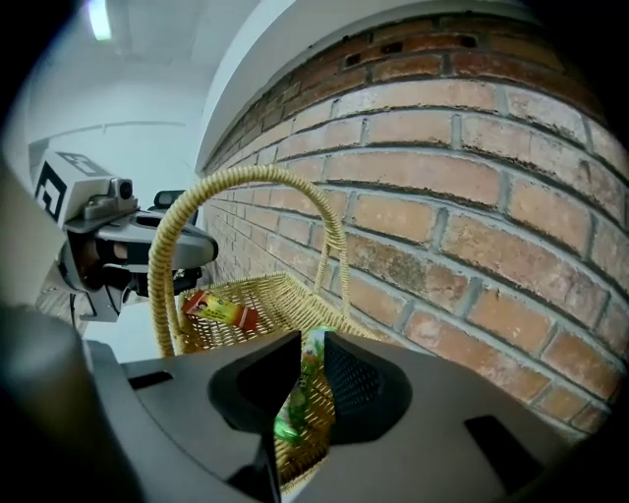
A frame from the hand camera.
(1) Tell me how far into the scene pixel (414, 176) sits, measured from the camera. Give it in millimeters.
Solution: 139 millimeters.
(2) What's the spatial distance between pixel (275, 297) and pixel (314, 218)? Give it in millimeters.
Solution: 150 millimeters.
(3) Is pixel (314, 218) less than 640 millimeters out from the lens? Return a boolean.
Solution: True
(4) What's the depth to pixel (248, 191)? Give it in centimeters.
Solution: 47.2 centimeters.
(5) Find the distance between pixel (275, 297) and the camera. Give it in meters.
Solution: 0.217 meters.
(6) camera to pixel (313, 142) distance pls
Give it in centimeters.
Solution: 23.9 centimeters.
